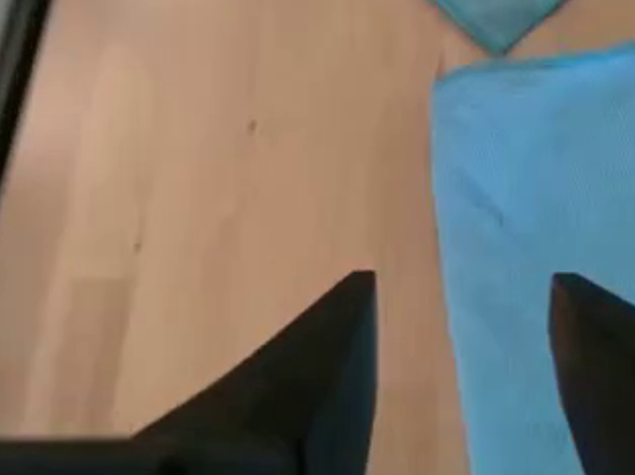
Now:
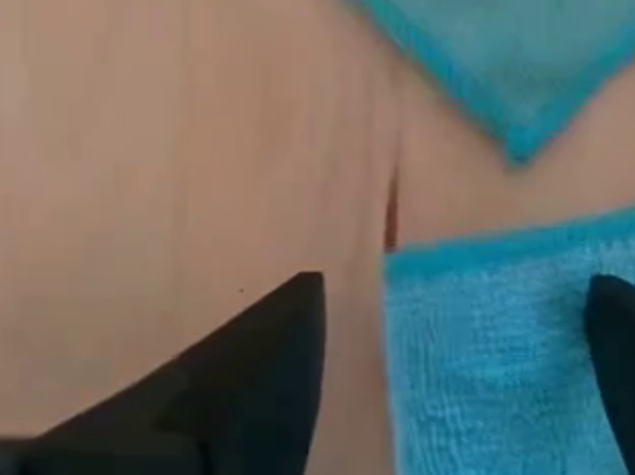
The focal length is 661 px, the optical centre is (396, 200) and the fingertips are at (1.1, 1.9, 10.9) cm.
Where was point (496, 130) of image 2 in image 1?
[486, 47]
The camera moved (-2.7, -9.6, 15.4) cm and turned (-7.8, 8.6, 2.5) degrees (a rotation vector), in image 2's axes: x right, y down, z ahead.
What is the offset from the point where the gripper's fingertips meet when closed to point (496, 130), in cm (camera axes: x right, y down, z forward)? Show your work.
Match in image 1: (486, 47)
Lens distortion: small
Without the rotation = (486, 47) rotated by (7.8, -8.6, -2.5) degrees = (379, -52)
Shift in y = -52 − 130 = -182 px
Pixels from centre = -52 − 200 = -252 px
Depth = (focal length × move down − pixels from centre × move ahead) / shift = (661 × (-9.6) − (-252) × 15.4) / (-182) = (-6345.6 − (-3880.8)) / (-182) = -2464.8 / (-182) = 13.5 cm
Right of the camera = (x − centre x) × depth / focal length = (496 − 396) × 13.5 / 661 = 2.0 cm
Down from the camera = (y − centre y) × depth / focal length = (130 − 200) × 13.5 / 661 = -1.4 cm
From the fingertips = (right, down, depth) − fingertips = (2.0, -1.4, 13.5) − (1.1, 1.9, 10.9) = (0.9, -3.3, 2.6) cm
Is that point where the fingertips would close? no
